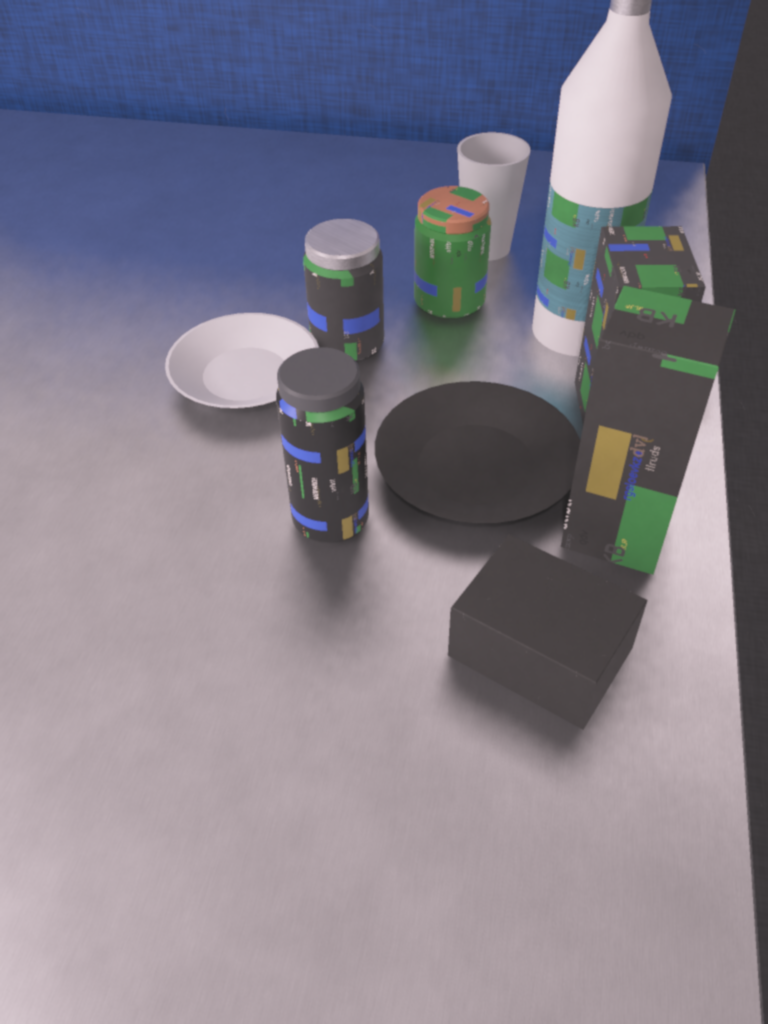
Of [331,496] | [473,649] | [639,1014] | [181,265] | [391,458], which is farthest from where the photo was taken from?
[181,265]

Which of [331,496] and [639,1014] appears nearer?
[639,1014]

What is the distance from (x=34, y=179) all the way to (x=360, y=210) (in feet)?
1.369

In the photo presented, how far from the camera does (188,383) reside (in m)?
0.849

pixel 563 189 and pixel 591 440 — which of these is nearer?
pixel 591 440

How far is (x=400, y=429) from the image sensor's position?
31.40 inches

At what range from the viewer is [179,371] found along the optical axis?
85.6cm

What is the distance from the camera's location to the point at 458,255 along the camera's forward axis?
0.876m

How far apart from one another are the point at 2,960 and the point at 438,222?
26.63 inches

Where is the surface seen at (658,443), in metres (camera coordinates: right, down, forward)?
(0.183, -0.046, 0.615)

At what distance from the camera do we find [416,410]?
2.665 feet

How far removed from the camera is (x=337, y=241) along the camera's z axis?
0.819m

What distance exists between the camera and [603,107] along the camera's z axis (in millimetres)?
720

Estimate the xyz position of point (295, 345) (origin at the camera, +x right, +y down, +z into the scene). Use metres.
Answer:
(-0.085, -0.160, 0.886)

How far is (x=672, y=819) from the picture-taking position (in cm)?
57.1

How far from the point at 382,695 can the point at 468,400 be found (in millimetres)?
304

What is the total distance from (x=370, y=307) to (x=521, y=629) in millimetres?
375

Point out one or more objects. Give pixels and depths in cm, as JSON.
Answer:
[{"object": "jar", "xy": [324, 442], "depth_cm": 64.6}]
